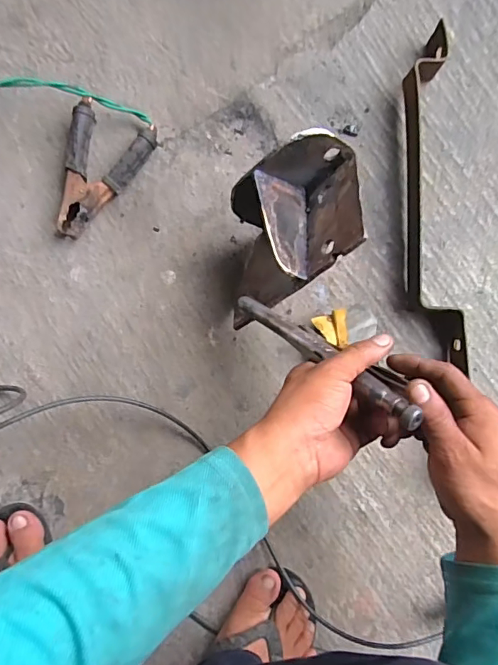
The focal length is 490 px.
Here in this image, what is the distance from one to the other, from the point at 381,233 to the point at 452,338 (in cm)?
14.0

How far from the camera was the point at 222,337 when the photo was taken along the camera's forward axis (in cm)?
54.5

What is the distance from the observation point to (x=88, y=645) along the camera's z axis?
257 mm

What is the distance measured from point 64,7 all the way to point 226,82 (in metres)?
0.195

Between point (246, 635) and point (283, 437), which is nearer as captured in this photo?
point (283, 437)

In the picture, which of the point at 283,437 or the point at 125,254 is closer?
the point at 283,437

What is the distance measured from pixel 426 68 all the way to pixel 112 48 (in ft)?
1.153

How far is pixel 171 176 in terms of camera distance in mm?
554

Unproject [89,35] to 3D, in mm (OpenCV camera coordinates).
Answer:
(-177, -328, 558)

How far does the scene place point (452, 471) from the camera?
341 millimetres

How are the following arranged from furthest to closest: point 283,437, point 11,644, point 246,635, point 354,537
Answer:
point 354,537 → point 246,635 → point 283,437 → point 11,644

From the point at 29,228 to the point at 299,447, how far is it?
40.0cm

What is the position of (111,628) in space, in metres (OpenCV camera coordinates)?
(-0.076, 0.164, 0.265)

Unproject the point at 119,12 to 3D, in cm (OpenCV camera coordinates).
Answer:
(-14.4, -35.5, 56.1)

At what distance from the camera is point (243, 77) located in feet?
1.848

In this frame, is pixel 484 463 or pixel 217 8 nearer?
pixel 484 463

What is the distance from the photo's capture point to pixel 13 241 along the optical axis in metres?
0.542

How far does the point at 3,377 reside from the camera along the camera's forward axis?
0.537 metres

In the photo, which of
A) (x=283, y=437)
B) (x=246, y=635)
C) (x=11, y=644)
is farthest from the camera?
(x=246, y=635)

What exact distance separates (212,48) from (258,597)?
1.983 ft

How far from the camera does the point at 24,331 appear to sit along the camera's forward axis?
0.539 meters

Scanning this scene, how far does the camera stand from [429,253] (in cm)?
55.1

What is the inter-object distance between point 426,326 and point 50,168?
452 mm
